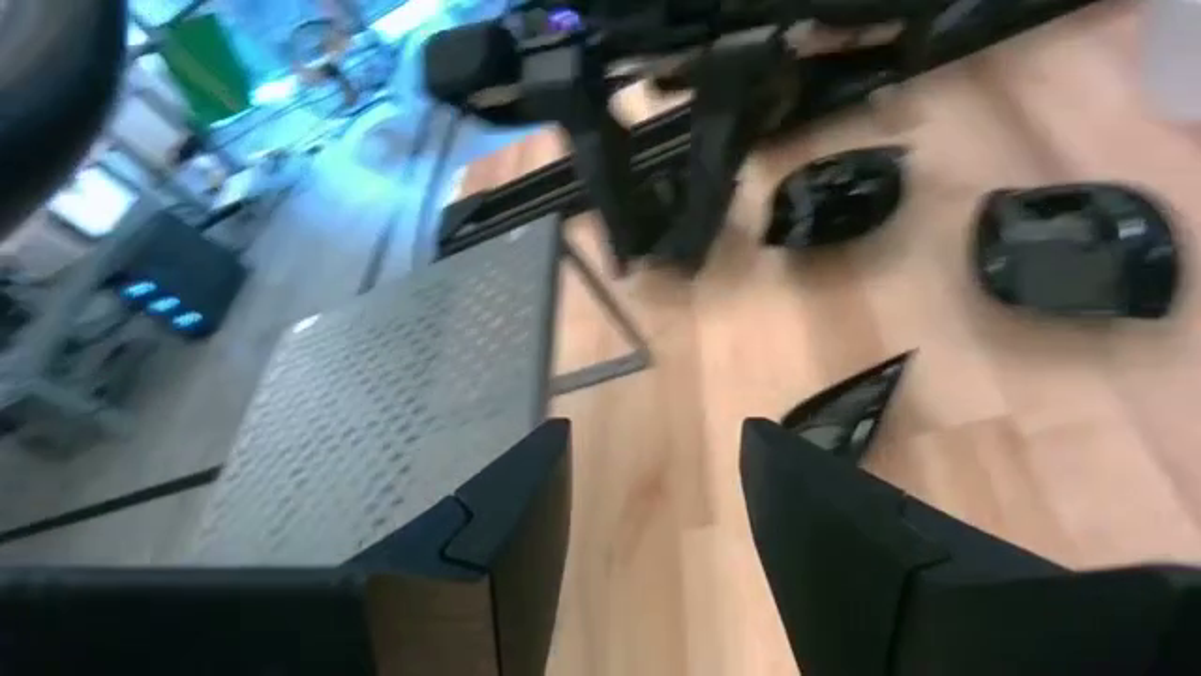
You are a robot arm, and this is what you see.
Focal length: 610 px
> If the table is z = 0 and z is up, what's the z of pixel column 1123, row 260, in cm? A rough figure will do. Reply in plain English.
Its height is 3 centimetres.
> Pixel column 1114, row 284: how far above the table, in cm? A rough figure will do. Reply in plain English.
Its height is 2 centimetres.
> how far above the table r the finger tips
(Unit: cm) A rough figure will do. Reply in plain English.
The tips are 22 centimetres up.
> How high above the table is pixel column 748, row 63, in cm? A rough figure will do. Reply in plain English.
It's 21 centimetres up.
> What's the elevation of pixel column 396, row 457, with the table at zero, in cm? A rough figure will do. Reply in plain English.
It's 14 centimetres up.
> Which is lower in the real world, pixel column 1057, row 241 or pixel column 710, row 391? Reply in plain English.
It's pixel column 710, row 391.
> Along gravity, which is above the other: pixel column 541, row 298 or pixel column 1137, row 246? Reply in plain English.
Pixel column 541, row 298 is higher.
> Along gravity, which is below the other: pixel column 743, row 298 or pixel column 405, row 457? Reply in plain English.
It's pixel column 743, row 298.
